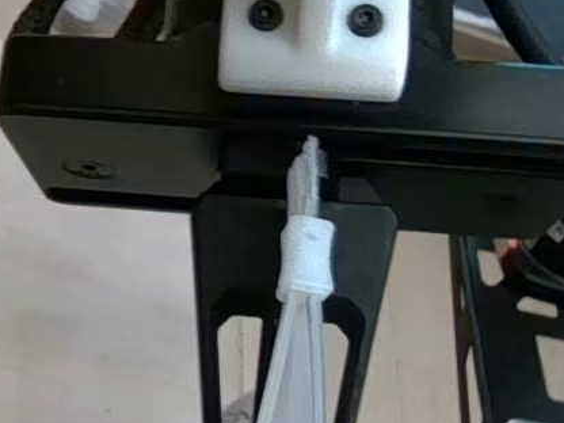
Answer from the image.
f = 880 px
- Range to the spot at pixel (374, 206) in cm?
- 14.0 cm
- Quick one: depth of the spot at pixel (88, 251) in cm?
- 32.4 cm
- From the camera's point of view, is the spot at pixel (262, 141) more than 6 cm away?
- yes
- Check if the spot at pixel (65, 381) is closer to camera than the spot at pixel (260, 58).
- no
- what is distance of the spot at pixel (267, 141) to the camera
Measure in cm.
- 13.3 cm
